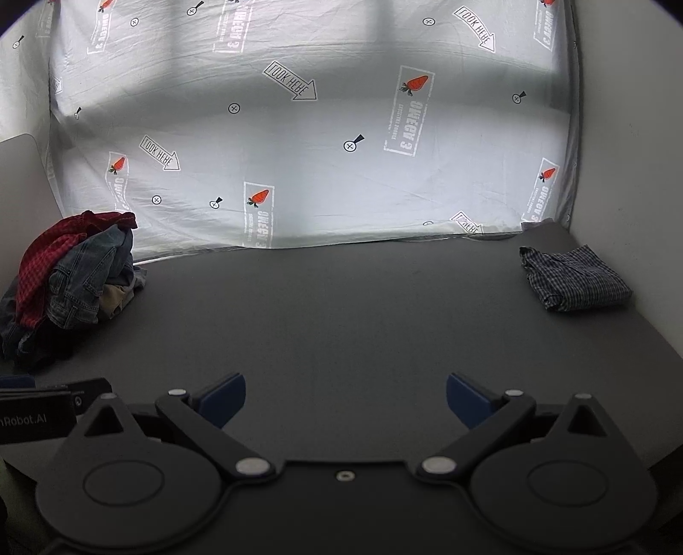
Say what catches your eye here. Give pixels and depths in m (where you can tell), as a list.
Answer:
- hanging backdrop sheet (299, 150): 0.684 m
- dark grey table (363, 320): 0.589 m
- white side wall (632, 171)
- folded blue-and-white checked shirt (574, 278): 0.574 m

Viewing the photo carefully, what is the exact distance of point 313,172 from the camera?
71.8 centimetres

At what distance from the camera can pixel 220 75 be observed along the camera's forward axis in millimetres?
580

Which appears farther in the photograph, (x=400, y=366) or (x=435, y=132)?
(x=435, y=132)

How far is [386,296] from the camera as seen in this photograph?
651 mm

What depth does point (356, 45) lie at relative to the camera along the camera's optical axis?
0.56 meters

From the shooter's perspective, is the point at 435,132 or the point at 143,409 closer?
the point at 143,409

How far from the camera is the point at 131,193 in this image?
0.74m

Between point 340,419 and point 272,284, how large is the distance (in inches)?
15.55

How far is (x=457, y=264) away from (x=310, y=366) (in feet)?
1.53

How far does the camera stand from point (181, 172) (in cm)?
71.1

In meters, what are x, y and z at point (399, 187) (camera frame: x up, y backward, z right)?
(0.278, -0.758, 0.125)

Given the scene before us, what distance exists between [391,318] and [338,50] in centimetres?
61.3

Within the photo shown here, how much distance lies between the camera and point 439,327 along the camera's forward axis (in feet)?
1.85

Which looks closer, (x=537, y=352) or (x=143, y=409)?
(x=143, y=409)

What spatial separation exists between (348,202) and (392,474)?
2.557 ft

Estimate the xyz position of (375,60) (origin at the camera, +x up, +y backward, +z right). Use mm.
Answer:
(537, -571, 59)

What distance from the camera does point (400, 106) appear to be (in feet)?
2.05
